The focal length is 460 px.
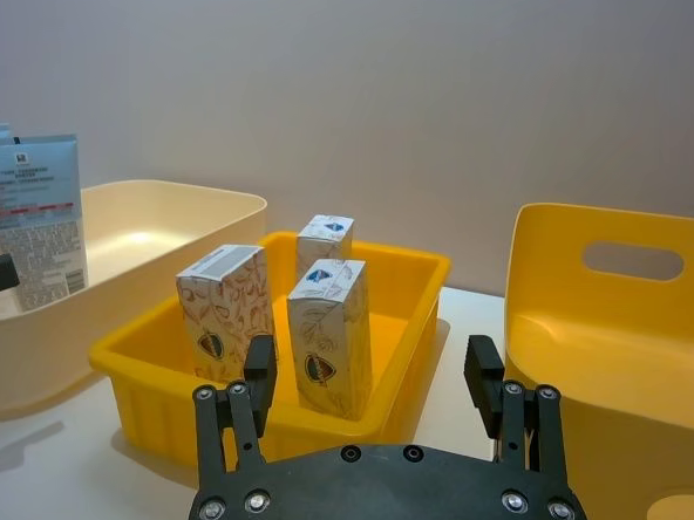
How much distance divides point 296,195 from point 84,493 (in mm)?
379

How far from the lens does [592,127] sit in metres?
0.420

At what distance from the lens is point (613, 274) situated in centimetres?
42.1

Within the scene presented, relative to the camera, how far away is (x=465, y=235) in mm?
503

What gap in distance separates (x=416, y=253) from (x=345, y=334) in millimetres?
175

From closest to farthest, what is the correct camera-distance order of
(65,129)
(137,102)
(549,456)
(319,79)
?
1. (549,456)
2. (319,79)
3. (137,102)
4. (65,129)

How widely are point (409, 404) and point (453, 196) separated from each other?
245mm

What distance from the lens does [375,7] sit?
1.475 ft

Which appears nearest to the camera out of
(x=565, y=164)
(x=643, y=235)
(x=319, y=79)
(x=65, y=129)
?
(x=643, y=235)

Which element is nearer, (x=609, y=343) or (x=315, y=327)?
(x=315, y=327)

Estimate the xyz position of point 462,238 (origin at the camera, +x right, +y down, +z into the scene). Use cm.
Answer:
(12.6, -2.4, 50.5)

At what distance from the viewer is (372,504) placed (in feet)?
0.349

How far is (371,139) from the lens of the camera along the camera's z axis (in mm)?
502

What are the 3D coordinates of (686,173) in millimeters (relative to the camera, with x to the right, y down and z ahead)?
(300, -76, 405)

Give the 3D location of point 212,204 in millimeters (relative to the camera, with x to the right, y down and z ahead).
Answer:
(-172, -72, 591)

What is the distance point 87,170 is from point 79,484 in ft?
1.795

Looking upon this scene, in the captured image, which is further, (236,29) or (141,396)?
(236,29)

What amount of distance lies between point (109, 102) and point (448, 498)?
67.8 centimetres

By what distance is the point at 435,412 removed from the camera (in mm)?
337

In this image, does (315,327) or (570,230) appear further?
(570,230)

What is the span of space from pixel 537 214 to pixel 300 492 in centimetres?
37.1

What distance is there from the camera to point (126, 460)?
285 mm

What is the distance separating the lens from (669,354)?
40.7 cm
